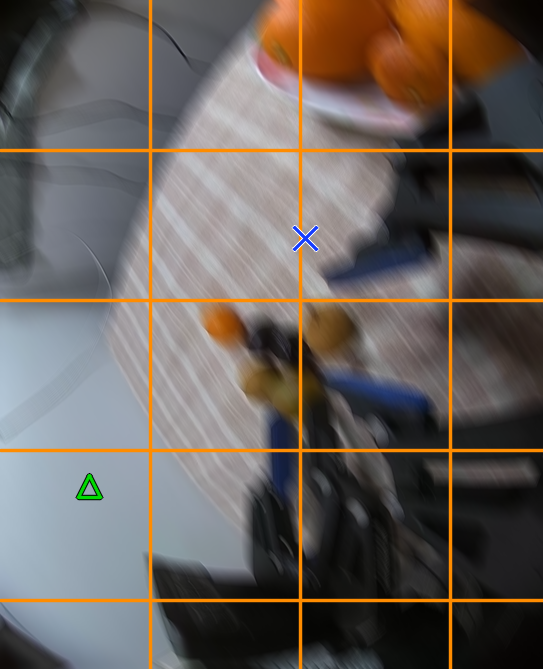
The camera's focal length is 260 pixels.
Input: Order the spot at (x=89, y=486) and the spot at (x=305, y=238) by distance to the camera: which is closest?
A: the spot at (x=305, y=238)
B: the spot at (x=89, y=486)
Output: A
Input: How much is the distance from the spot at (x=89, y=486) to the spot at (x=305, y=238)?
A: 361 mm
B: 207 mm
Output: A
